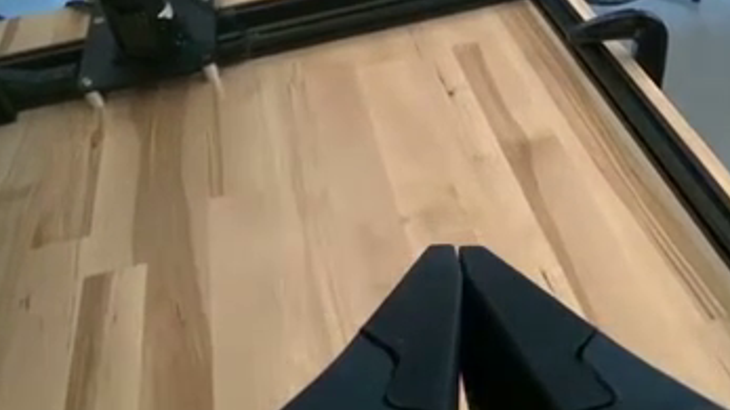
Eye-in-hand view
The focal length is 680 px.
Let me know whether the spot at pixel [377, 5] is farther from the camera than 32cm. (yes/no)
Yes
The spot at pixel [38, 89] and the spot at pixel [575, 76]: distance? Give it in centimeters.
48.0cm
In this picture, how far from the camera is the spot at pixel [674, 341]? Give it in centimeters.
38.4cm
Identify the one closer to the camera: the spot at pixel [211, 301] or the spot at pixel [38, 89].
The spot at pixel [211, 301]
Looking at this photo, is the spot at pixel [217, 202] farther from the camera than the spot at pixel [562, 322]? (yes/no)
Yes
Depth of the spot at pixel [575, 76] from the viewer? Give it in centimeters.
55.6cm
